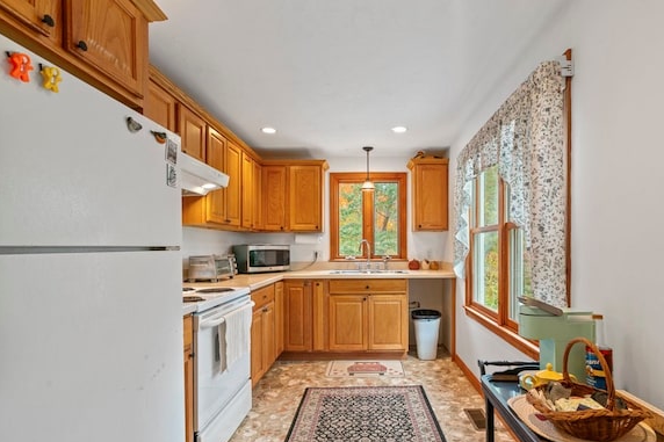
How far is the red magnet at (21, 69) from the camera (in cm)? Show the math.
Edges: (20, 52), (20, 81)
Physical size ≈ 5.9 cm
Apparent size = 81 − 52 = 29 px
Focal length ≈ 340 px
Depth = focal length × physical size ÷ apparent size = 340 × 5.9 ÷ 29 = 69.2 cm
